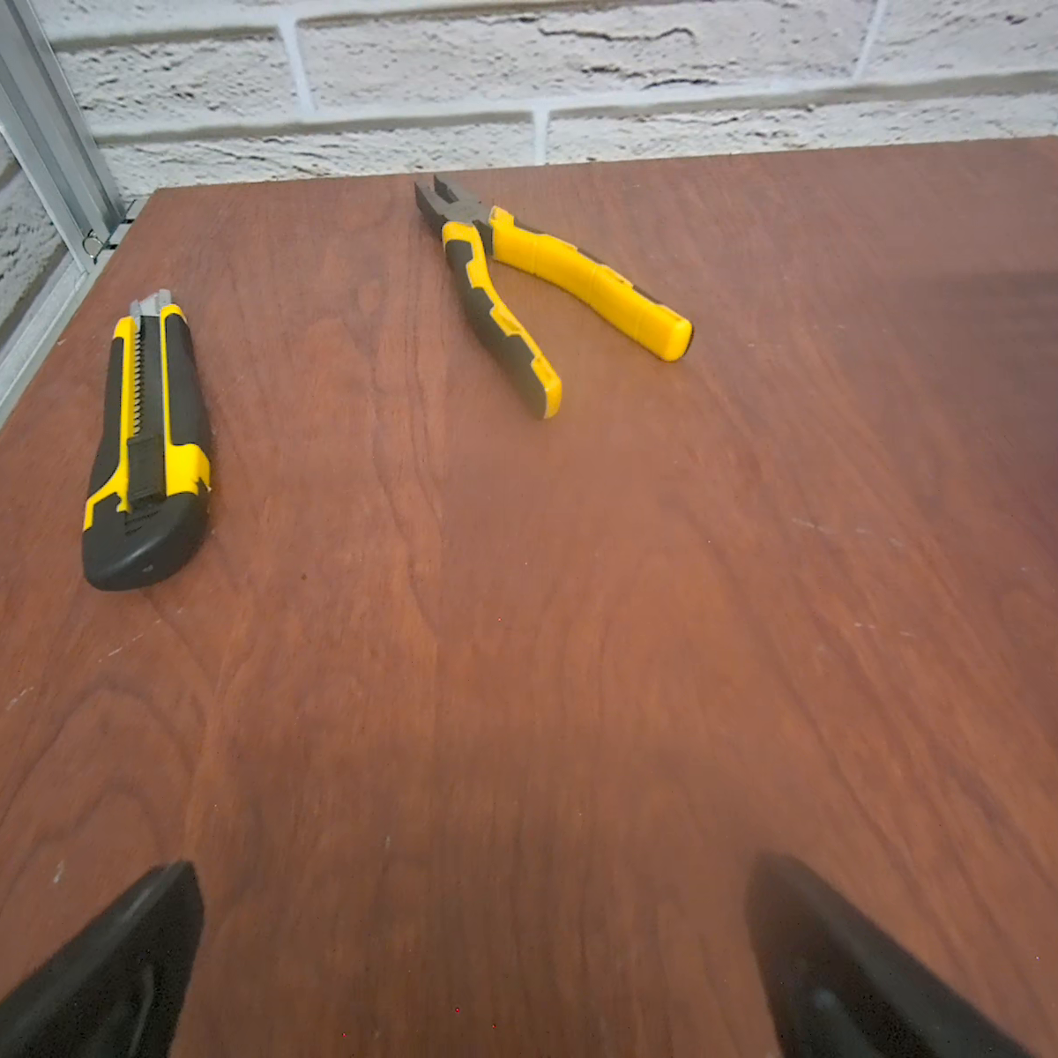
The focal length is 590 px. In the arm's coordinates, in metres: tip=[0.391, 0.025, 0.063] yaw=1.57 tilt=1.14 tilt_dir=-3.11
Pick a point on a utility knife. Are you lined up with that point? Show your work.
Utility knife: at (151, 448)
Spot straight below the gripper: (496, 924)
Offset right in the picture ≈ -0.117 m
Offset up in the picture ≈ 0.133 m
Picture right, in the arm's axes = (cos(yaw), sin(yaw)) = (cos(1.57), sin(1.57)) = (0.001, 1.000)
Picture up, in the arm's axes = (-sin(yaw), cos(yaw)) = (-1.000, 0.001)
Move = offset right × picture right + offset up × picture up = -0.117 × (0.001, 1.000) + 0.133 × (-1.000, 0.001) = (-0.133, -0.117) m
New position = tip + move = (0.391, 0.025) + (-0.133, -0.117) = (0.258, -0.092) m
Length of the move = √((-0.133)² + (-0.117)²) = 0.177 m
Lined up (within 0.02 m)? 0.177 ≥ 0.02, so no
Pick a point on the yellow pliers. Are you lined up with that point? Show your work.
Yellow pliers: at (599, 290)
Spot straight below the gripper: (496, 924)
Offset right in the picture ≈ 0.051 m
Offset up in the picture ≈ 0.218 m
Picture right, in the arm's axes = (cos(yaw), sin(yaw)) = (cos(1.57), sin(1.57)) = (0.001, 1.000)
Picture up, in the arm's axes = (-sin(yaw), cos(yaw)) = (-1.000, 0.001)
Move = offset right × picture right + offset up × picture up = 0.051 × (0.001, 1.000) + 0.218 × (-1.000, 0.001) = (-0.218, 0.051) m
New position = tip + move = (0.391, 0.025) + (-0.218, 0.051) = (0.173, 0.076) m
Length of the move = √((-0.218)² + 0.051²) = 0.224 m
Lined up (within 0.02 m)? 0.224 ≥ 0.02, so no
